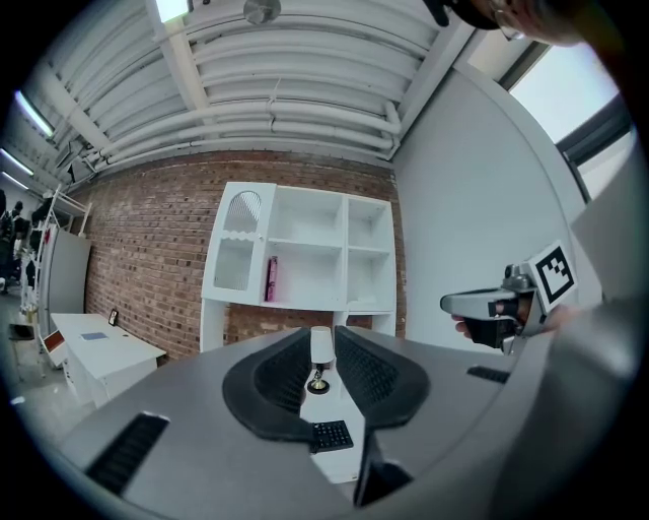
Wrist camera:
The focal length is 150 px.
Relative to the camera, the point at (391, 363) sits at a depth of 2.5 in.
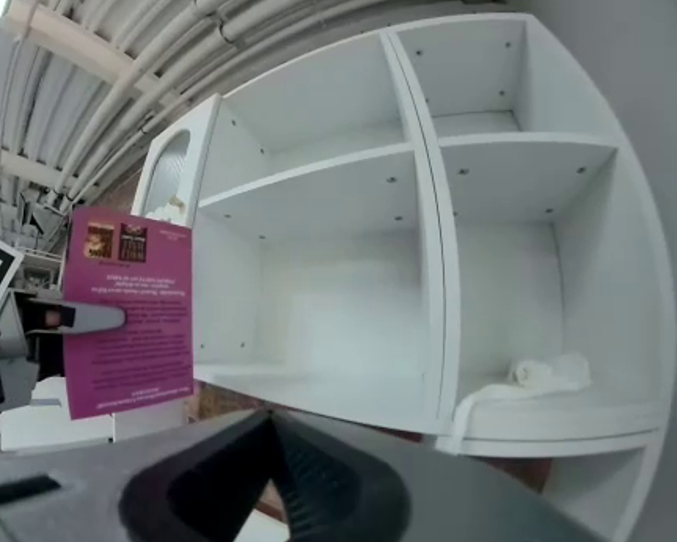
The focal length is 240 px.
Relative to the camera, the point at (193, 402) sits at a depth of 25.3 in.
